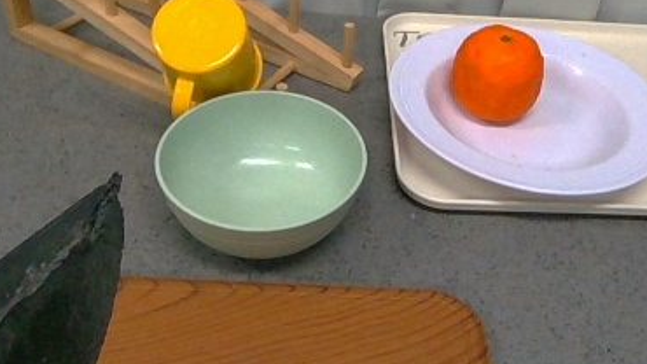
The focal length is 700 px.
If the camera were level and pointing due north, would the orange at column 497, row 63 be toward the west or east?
East.
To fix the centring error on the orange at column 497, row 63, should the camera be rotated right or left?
Right.
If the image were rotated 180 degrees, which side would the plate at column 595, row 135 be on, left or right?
Left.
